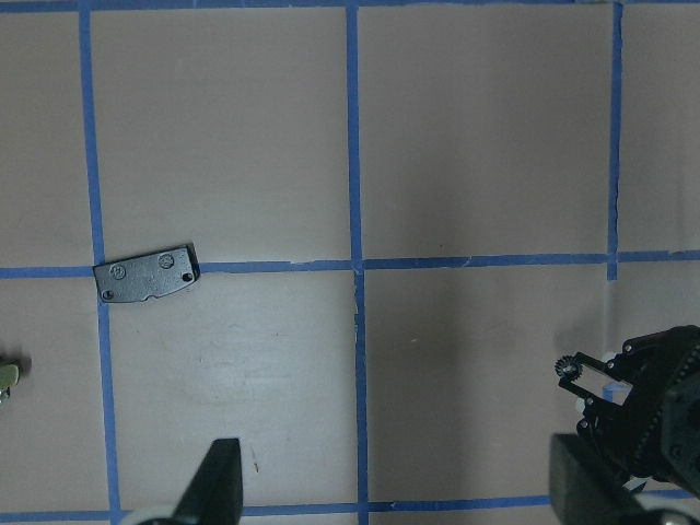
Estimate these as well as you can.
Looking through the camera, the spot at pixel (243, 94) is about 462 millimetres away.
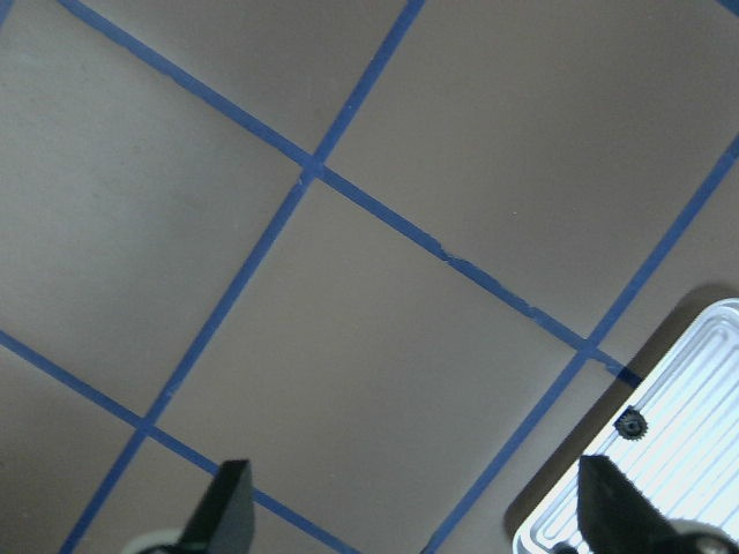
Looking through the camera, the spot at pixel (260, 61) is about 369 millimetres away.
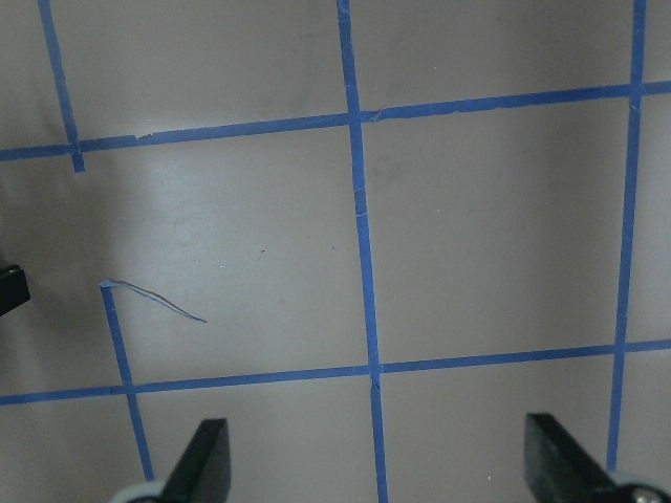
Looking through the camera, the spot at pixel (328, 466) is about 513 millimetres away.
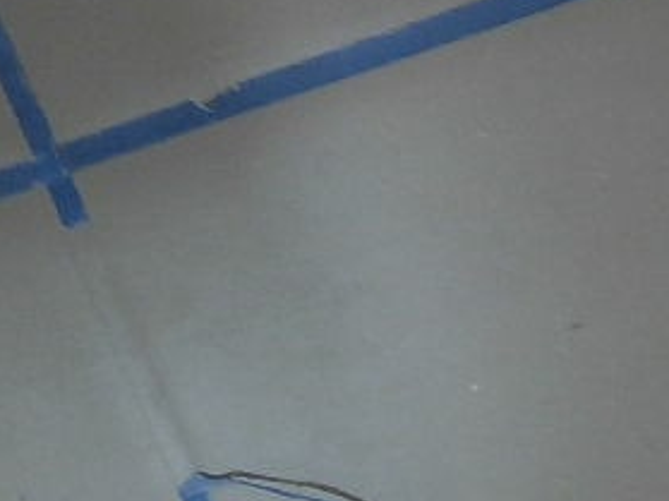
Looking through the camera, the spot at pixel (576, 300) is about 378 millimetres away.
